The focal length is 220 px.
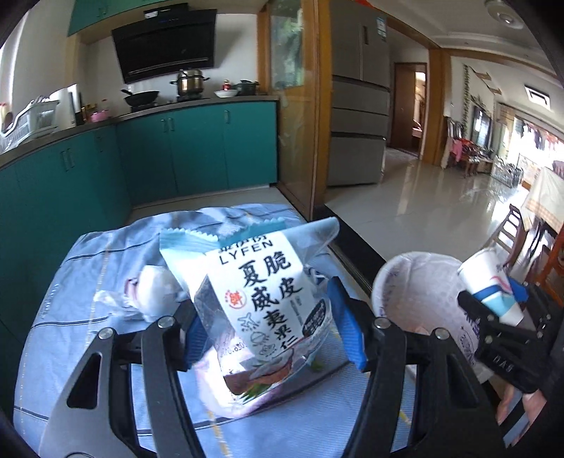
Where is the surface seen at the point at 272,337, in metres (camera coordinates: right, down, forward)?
(0.000, 0.045, 0.080)

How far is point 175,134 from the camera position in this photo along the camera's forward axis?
4.571 ft

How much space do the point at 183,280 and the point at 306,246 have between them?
5.6 cm

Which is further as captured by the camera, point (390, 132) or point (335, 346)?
point (390, 132)

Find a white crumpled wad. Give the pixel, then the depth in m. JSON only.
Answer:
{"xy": [152, 292], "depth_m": 0.200}

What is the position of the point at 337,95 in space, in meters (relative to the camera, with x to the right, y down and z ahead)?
(0.506, -1.042, 1.433)

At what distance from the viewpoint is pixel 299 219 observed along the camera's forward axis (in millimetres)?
432

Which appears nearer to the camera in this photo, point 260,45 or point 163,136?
point 163,136

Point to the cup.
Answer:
[490, 285]

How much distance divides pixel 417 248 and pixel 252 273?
4.662 ft

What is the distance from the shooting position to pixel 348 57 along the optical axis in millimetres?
1268

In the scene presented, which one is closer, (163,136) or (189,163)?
(163,136)

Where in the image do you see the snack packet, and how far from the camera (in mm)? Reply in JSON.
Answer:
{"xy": [261, 296], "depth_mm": 79}

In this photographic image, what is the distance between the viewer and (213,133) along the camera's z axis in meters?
1.487

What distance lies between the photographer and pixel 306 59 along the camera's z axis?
3.176 ft

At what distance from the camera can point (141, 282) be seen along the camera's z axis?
0.675 feet

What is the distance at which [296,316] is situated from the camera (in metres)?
0.084

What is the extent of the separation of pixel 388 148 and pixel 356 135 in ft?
9.661

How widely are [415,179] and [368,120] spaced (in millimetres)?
1232

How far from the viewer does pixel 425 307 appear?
1.201ft

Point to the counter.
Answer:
[71,282]
